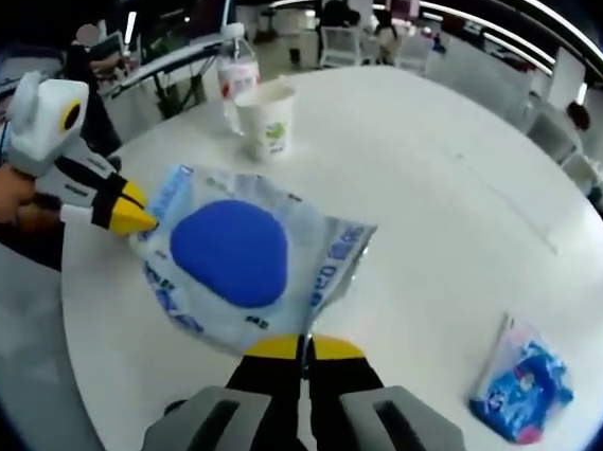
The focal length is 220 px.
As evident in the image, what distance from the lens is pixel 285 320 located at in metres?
0.13

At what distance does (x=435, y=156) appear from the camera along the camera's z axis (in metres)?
0.29

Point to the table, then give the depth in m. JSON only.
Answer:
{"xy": [450, 190], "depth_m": 0.239}

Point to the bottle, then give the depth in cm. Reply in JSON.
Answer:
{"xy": [236, 73], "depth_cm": 24.2}

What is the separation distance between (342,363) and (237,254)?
10.6 cm

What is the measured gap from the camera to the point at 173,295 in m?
0.15

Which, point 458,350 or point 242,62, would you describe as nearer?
point 458,350

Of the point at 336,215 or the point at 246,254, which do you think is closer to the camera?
the point at 246,254

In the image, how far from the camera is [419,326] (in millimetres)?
144

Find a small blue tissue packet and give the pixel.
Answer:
(519, 389)

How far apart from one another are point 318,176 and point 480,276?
0.681 ft

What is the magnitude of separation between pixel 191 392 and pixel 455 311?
22.0 centimetres

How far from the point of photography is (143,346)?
133 mm

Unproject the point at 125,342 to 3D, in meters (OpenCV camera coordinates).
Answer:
(-0.157, 0.102, 0.133)

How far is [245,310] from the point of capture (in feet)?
0.44

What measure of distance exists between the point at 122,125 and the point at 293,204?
5.798ft

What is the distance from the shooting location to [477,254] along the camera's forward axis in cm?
18.0

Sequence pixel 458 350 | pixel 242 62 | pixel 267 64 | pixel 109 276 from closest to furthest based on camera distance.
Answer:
pixel 458 350 → pixel 109 276 → pixel 242 62 → pixel 267 64

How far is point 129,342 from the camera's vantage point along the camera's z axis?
0.438 ft

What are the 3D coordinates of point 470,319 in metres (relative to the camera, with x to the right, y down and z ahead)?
(0.146, 0.079, 0.141)
